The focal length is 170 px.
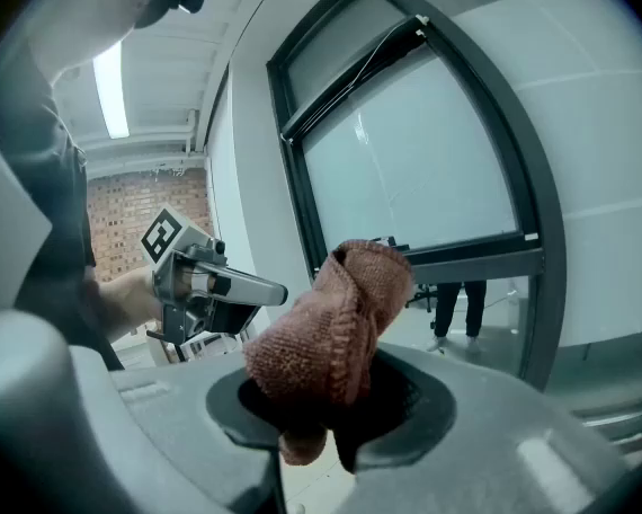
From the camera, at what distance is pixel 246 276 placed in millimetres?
186

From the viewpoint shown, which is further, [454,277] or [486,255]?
[454,277]

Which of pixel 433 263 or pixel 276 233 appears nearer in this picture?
pixel 433 263

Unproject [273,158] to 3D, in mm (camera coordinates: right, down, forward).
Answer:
(-281, -565, 884)

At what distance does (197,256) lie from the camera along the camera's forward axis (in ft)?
0.634

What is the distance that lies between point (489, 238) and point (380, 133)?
556 mm

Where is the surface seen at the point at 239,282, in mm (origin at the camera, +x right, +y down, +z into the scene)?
(-93, 29, 184)

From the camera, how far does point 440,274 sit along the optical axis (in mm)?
471

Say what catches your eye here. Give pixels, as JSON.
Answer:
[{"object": "rust-brown woven cloth", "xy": [332, 322]}]

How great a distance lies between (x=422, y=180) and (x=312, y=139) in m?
0.674

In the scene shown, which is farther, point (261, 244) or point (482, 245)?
point (261, 244)

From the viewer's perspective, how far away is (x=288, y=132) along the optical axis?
842 millimetres

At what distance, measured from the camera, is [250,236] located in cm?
78.1

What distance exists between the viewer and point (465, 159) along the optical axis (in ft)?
1.260

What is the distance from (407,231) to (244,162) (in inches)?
33.59

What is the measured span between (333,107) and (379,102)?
0.259 m

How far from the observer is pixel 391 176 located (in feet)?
1.940

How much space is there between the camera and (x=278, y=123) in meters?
0.902
